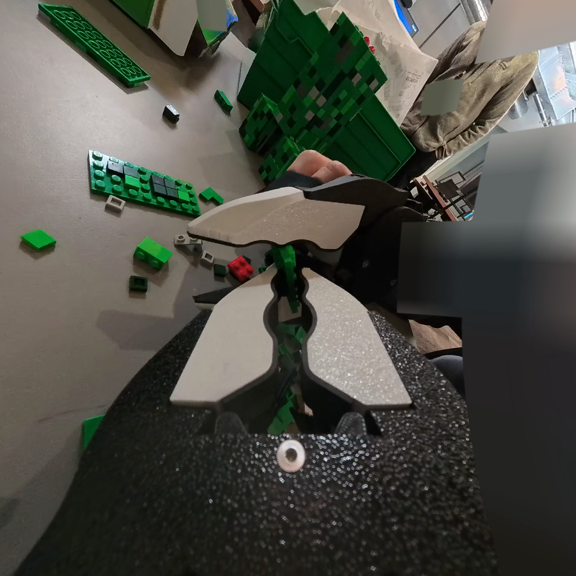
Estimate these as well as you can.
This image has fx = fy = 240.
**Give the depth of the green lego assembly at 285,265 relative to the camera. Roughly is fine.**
Looks like 12cm.

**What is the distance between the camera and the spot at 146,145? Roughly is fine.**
I'd say 18cm.

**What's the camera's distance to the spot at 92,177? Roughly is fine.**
The camera is 14cm from the spot at 92,177.

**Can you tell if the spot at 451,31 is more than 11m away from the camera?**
No.

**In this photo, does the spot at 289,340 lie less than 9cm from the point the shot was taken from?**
No.

